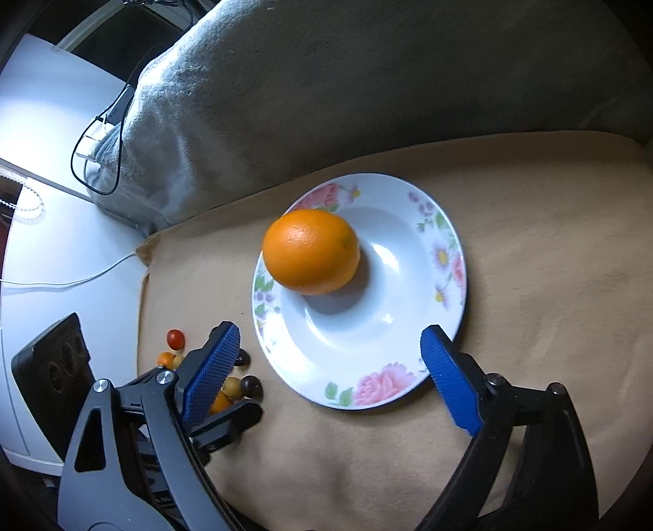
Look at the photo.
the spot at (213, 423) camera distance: 107 mm.
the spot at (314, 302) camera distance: 216 mm.
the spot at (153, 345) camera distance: 393 mm.
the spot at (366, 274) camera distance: 198 mm.
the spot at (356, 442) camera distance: 166 mm.
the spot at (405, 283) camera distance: 176 mm.
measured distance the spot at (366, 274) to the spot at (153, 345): 459 mm.
